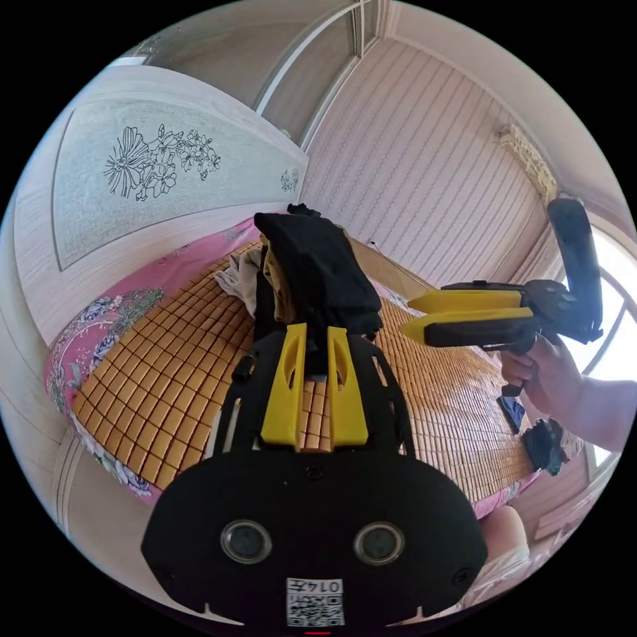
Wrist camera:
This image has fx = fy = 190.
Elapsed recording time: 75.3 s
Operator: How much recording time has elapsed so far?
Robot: The elapsed recording time is 75.3 s.
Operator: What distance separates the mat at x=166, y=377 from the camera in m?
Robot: 0.254
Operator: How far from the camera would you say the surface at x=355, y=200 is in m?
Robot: 1.646
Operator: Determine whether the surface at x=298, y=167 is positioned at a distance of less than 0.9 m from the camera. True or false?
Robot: false
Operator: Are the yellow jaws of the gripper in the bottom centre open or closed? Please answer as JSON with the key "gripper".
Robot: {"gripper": "open"}
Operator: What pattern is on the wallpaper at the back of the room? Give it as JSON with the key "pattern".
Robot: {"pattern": "vertical stripes"}
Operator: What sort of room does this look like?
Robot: A bedroom
